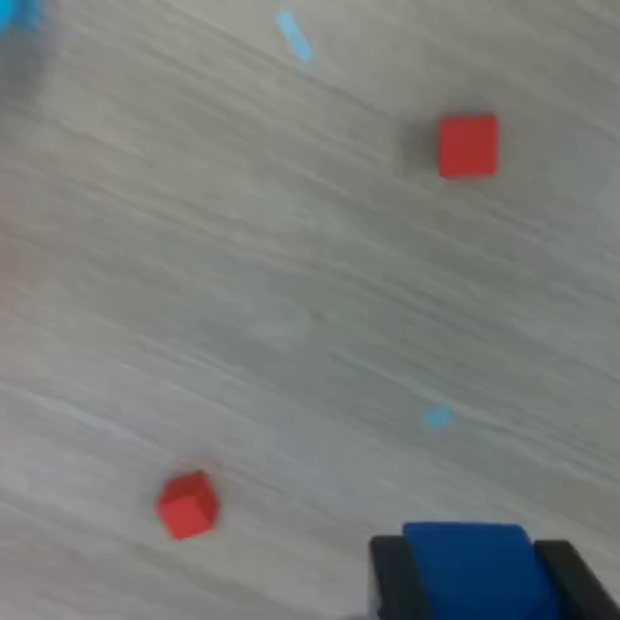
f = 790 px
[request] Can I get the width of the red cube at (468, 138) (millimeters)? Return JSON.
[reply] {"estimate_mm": 25}
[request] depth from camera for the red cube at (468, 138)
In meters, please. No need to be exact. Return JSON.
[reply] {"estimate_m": 0.35}
